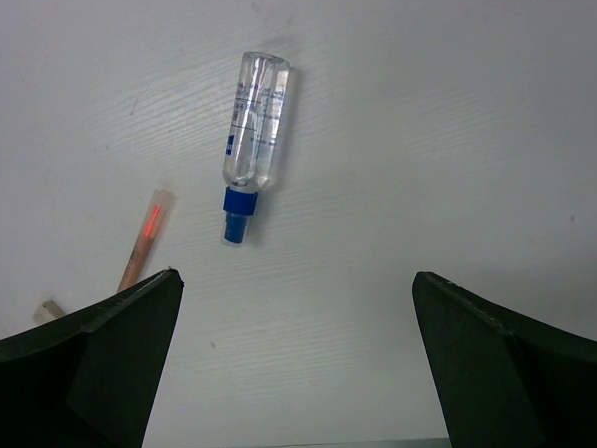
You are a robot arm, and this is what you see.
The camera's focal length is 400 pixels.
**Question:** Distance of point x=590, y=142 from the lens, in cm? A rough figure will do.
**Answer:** 23 cm.

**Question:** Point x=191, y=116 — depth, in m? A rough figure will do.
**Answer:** 0.29 m.

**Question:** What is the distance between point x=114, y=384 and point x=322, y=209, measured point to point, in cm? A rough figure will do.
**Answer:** 20 cm.

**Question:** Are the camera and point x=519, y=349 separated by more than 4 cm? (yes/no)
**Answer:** Yes.

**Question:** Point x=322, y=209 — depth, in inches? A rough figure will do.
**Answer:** 11 in.

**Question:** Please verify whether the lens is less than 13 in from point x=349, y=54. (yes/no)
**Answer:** Yes.

